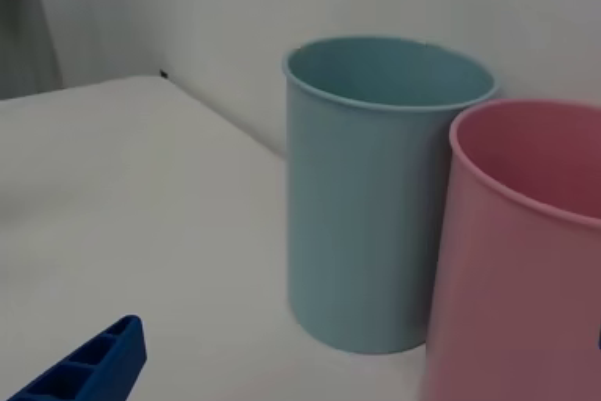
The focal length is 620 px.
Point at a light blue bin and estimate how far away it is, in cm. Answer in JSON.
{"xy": [377, 188], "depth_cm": 42.8}
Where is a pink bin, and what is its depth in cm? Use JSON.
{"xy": [581, 306], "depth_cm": 32.0}
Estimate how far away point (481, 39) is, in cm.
52.1
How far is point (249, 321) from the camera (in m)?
0.53
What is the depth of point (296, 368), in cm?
48.4
